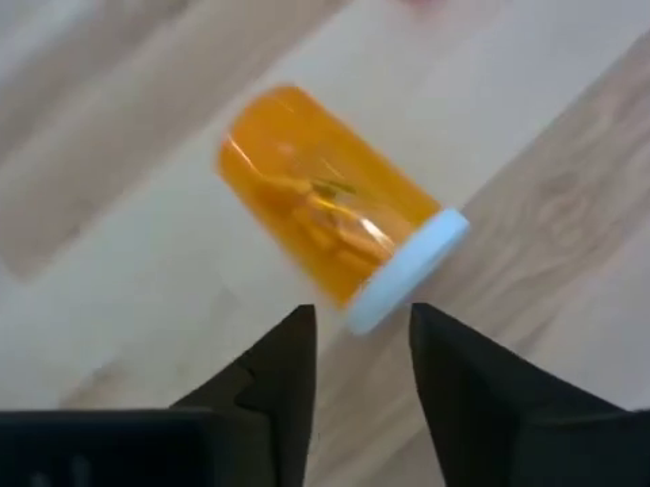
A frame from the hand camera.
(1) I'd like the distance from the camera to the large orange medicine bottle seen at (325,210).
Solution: 11.3 cm
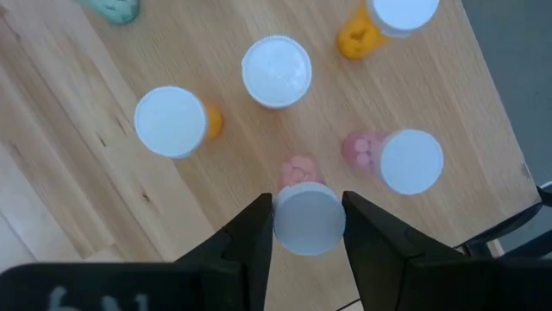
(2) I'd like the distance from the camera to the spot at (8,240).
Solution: 31.3 cm
